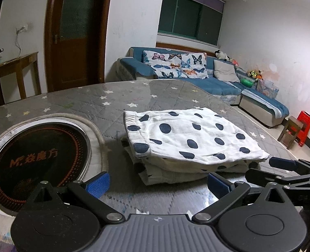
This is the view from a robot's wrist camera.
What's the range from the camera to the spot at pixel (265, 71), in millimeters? 2331 millimeters
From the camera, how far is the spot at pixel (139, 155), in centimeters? 17.9 centimeters
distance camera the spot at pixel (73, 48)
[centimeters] 184.3 centimeters
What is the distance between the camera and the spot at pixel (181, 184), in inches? 8.1 inches
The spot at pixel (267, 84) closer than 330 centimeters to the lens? Yes
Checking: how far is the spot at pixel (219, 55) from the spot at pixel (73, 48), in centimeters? 274.0 centimeters
